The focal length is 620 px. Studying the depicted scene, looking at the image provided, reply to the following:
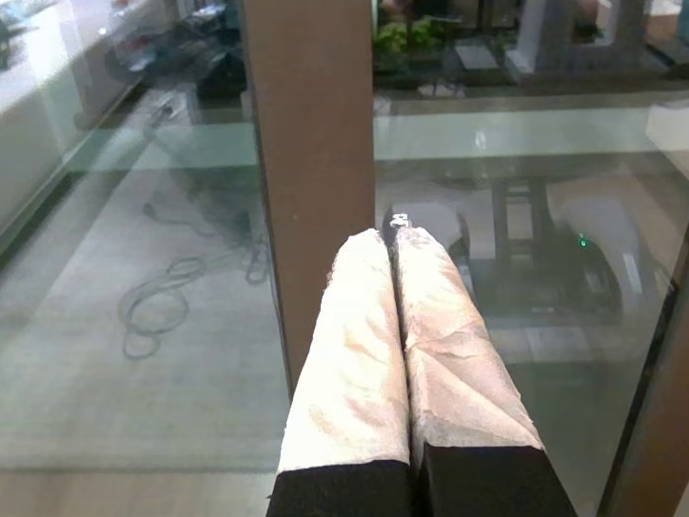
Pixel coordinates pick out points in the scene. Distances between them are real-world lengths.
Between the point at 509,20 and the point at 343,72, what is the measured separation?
0.129 metres

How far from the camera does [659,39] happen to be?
46.7 centimetres

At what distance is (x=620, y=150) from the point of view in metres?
0.524

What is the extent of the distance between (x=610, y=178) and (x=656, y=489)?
47.9cm

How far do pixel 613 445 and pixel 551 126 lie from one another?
0.477 metres

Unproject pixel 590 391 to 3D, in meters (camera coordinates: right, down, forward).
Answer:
(0.282, 0.153, 0.707)

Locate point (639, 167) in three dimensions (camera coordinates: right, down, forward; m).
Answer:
(0.251, -0.078, 0.532)

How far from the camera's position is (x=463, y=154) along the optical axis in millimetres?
520

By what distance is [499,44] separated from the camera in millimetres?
462

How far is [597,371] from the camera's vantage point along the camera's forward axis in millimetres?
685

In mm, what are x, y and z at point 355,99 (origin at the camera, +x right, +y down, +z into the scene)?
(8, -112, 442)

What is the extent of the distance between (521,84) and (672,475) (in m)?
0.568

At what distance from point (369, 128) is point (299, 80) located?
0.061 m

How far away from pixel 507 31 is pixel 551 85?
58 millimetres

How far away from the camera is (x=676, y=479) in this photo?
0.774m

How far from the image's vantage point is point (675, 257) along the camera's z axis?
23.22 inches

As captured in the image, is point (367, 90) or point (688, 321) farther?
point (688, 321)

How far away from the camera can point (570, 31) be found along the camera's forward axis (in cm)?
46.0

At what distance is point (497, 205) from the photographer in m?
0.552
